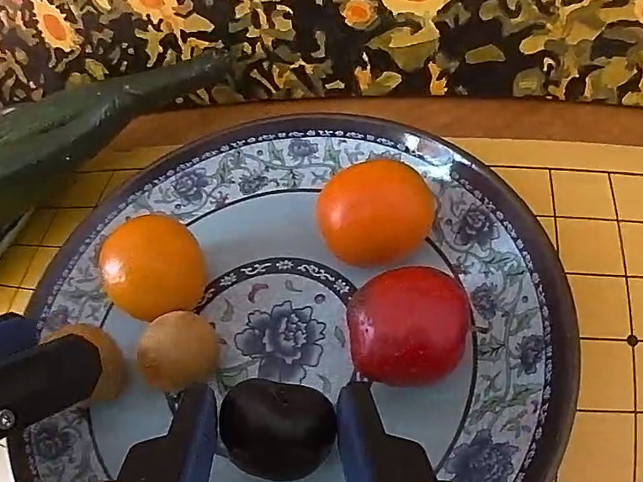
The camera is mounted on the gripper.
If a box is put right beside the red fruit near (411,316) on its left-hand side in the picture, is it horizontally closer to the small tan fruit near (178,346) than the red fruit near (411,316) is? yes
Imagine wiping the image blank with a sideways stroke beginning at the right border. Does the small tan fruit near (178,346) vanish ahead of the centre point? no
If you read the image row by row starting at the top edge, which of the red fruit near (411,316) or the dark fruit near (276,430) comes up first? the red fruit
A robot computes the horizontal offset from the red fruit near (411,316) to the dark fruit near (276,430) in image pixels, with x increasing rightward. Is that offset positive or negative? negative
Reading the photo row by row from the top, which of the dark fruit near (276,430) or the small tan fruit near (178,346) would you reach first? the small tan fruit
